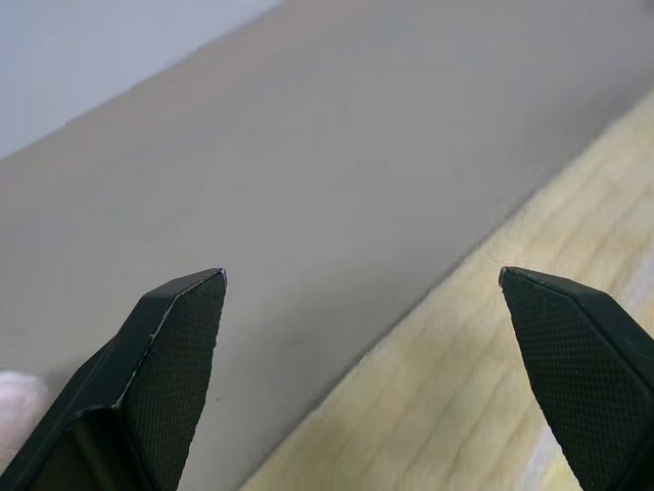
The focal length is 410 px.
### which one closer to camera, the point at (370, 408) or the point at (577, 172)?
The point at (370, 408).

### What depth does the camera see the point at (198, 289) at?
Approximately 9 cm.

### How far is the point at (568, 314) from me, looking through this camera?
Approximately 8 cm.

### Determine whether the point at (553, 257) is located at a distance greater than 40 cm from the camera.
No.

### Report the point-to-point distance between the point at (577, 172) and the point at (568, 314).
Approximately 17 cm.

### Tell me whether the point at (576, 476) is closer to the camera than the point at (373, 357).
Yes.

